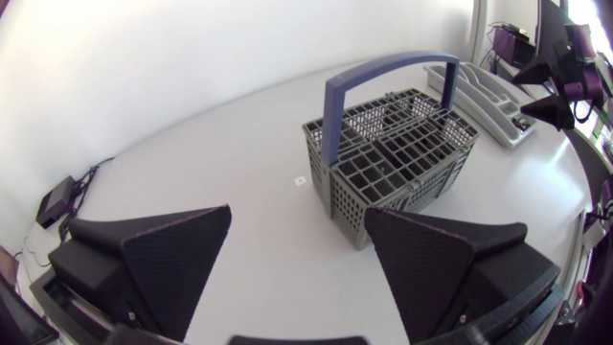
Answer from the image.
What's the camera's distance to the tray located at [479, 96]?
0.434 m
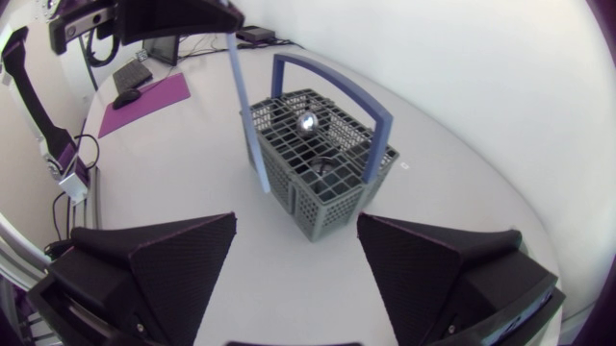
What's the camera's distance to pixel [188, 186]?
0.379 m
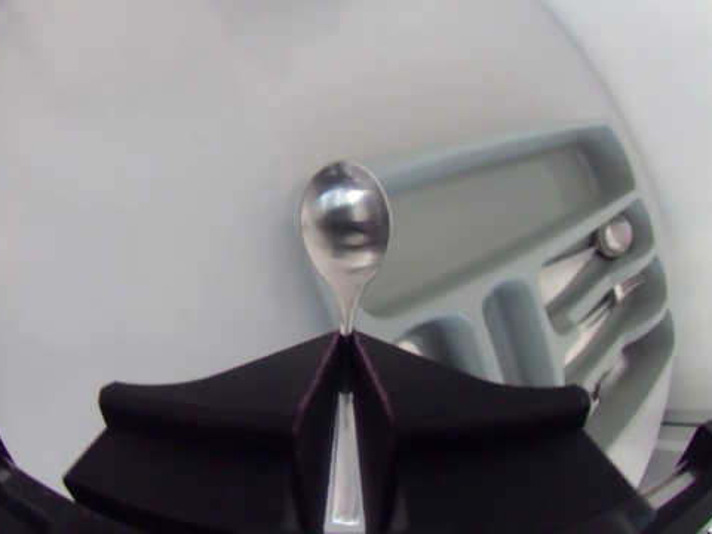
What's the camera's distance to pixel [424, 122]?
0.248 m
